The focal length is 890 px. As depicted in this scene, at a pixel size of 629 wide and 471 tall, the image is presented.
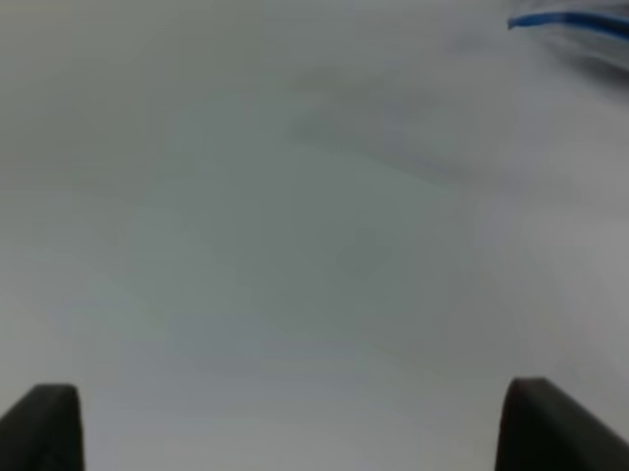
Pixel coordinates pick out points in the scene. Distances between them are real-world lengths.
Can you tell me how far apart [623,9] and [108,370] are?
1.153ft

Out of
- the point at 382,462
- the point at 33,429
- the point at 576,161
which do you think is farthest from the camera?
the point at 576,161

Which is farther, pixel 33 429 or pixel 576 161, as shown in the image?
pixel 576 161

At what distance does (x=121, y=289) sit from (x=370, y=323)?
0.396 ft

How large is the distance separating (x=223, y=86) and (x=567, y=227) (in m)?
0.20

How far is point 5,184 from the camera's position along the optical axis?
1.481 feet

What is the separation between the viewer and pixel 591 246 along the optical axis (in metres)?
0.46

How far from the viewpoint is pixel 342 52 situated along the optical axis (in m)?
0.52

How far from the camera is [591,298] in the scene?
448mm

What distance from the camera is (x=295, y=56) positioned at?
20.32 inches

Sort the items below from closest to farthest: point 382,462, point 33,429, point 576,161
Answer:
point 33,429 → point 382,462 → point 576,161

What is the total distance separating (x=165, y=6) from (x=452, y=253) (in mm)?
228

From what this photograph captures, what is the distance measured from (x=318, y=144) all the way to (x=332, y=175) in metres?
0.02

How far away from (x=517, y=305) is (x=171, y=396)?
17.3 centimetres

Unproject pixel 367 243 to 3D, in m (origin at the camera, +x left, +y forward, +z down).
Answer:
(-0.027, 0.453, 0.004)

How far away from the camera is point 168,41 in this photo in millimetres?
513

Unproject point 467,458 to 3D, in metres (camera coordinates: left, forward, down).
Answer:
(-0.067, 0.400, 0.098)

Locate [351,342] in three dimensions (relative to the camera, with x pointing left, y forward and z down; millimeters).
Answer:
(-17, 424, 50)

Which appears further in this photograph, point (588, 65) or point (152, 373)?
point (588, 65)

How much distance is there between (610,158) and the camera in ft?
1.62

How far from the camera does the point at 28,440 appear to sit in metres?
0.10

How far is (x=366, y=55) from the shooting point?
52.1 cm

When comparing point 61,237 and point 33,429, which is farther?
point 61,237
